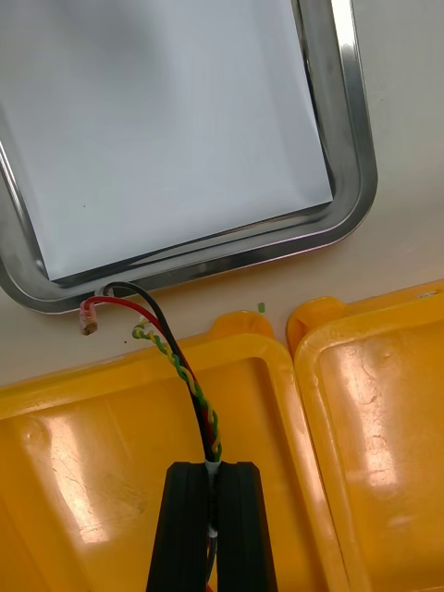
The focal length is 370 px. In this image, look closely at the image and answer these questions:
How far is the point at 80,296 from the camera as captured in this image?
0.821ft

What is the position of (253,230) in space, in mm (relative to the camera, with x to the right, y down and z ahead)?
(28, -46, 258)

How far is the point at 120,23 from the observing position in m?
0.228

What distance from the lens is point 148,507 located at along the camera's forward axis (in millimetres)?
331

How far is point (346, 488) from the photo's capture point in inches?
9.64

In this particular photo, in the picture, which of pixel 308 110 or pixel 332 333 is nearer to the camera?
pixel 332 333

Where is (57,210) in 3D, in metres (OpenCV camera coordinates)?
(-0.112, -0.061, 0.261)

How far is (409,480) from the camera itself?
1.037 feet

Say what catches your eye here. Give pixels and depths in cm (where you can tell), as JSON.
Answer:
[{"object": "cable", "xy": [176, 356]}, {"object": "tray", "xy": [356, 185], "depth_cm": 22.8}, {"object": "bin", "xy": [369, 415], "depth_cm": 30.0}]

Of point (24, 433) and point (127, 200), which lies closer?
point (127, 200)

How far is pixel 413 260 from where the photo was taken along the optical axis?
0.877ft

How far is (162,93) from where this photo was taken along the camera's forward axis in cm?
23.9

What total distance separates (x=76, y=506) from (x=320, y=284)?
29.7 cm

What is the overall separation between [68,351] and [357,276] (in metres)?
0.235

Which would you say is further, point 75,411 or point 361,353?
point 75,411

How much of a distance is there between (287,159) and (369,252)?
9.0cm

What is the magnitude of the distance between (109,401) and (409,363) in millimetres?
244

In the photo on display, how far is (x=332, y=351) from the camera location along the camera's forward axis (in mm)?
285
